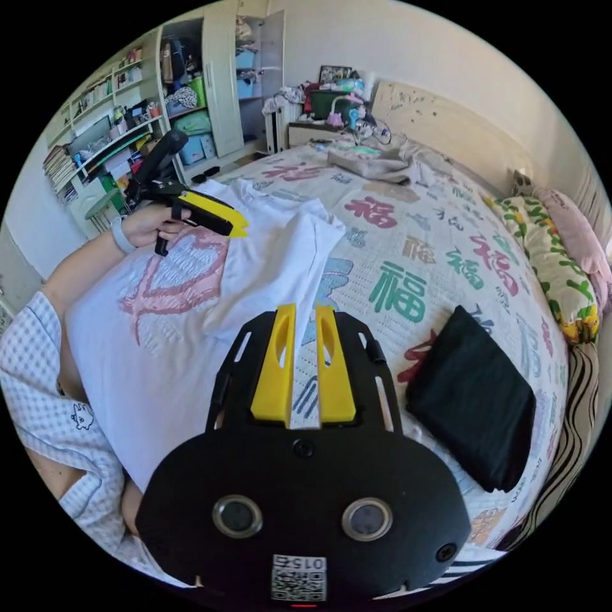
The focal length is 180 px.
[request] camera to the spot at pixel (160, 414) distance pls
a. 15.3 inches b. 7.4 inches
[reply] b. 7.4 inches
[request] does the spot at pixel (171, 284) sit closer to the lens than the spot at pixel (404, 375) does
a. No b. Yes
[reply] a. No
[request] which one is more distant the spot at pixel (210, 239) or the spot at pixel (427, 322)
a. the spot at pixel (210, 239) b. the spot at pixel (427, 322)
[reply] a. the spot at pixel (210, 239)
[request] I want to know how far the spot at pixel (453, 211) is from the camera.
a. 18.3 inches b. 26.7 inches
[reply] a. 18.3 inches
